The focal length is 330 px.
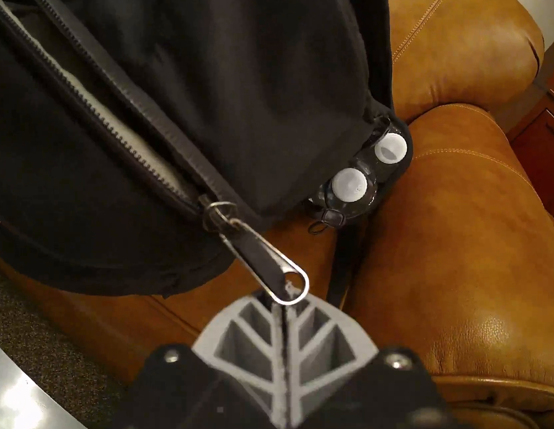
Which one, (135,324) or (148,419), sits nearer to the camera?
(148,419)

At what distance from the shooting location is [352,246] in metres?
0.418

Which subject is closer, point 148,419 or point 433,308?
point 148,419

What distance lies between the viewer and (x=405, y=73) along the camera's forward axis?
2.090 ft

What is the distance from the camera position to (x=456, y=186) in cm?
36.6

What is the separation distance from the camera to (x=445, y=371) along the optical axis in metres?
0.216

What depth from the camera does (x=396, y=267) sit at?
12.09 inches

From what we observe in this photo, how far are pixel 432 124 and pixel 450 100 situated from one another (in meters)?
0.158

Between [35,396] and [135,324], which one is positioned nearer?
[135,324]

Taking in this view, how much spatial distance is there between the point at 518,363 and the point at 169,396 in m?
0.246

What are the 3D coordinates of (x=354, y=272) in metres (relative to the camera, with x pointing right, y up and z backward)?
(0.095, -0.070, -0.391)

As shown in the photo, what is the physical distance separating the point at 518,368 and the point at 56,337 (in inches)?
29.62

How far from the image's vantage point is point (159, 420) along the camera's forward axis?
0.059 m

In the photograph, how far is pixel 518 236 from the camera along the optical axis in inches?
11.48

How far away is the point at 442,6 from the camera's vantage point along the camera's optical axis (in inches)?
23.23

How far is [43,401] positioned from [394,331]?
0.562m

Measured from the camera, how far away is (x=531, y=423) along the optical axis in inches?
8.51

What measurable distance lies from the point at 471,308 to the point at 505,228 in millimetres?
119

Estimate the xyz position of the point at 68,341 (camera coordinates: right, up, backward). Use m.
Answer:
(-0.425, -0.260, -0.616)

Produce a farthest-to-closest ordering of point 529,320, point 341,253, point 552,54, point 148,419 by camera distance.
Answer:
point 552,54 → point 341,253 → point 529,320 → point 148,419

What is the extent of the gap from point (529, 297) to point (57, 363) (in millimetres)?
757

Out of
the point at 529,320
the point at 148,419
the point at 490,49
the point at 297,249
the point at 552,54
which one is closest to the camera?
the point at 148,419

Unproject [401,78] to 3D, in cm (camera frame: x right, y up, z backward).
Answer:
(25.8, 28.4, -64.0)
